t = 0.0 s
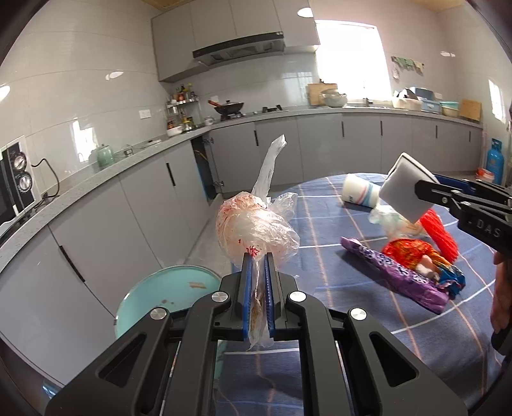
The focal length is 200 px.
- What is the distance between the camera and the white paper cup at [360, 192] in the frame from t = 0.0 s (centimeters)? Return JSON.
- {"value_cm": 39}
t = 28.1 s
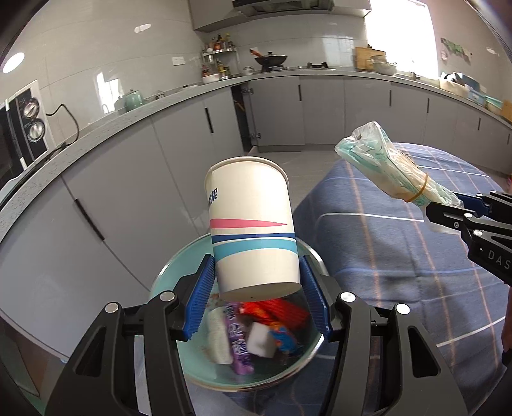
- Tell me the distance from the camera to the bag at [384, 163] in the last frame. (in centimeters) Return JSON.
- {"value_cm": 15}
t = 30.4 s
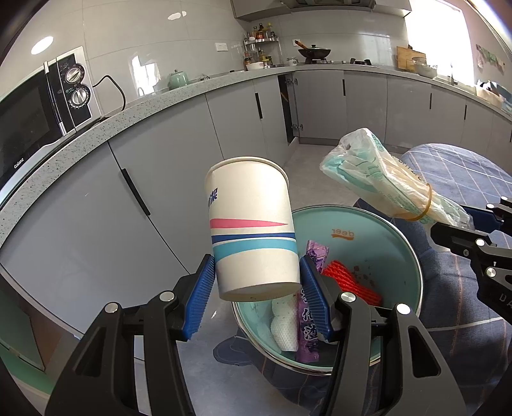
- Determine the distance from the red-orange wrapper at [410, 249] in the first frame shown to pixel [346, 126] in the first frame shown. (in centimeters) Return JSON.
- {"value_cm": 171}
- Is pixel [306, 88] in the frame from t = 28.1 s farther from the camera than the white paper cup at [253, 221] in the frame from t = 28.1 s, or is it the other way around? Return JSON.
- {"value": "pixel [306, 88] in the frame from t = 28.1 s"}
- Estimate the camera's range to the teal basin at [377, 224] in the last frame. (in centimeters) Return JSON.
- {"value_cm": 23}
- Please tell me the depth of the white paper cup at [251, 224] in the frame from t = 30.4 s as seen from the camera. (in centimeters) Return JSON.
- {"value_cm": 11}
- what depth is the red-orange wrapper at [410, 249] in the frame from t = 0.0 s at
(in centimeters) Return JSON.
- {"value_cm": 21}
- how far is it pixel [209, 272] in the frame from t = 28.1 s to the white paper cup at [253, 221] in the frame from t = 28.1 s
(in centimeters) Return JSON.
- {"value_cm": 4}
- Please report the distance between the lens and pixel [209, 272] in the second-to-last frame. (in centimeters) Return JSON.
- {"value_cm": 10}
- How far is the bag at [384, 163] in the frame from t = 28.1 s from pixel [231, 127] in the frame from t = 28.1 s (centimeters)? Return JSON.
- {"value_cm": 123}
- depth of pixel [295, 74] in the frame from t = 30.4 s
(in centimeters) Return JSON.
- {"value_cm": 138}
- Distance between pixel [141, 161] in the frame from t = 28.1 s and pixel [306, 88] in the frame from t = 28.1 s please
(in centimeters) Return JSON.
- {"value_cm": 143}
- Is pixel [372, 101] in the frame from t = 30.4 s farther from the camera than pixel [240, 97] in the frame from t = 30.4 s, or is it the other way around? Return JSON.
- {"value": "pixel [372, 101] in the frame from t = 30.4 s"}
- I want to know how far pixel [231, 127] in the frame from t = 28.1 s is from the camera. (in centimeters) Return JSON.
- {"value_cm": 123}
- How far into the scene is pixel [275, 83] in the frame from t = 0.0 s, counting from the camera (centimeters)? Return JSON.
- {"value_cm": 191}
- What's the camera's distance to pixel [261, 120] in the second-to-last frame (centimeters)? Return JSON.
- {"value_cm": 169}
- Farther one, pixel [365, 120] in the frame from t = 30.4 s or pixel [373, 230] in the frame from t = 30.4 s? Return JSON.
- {"value": "pixel [365, 120] in the frame from t = 30.4 s"}
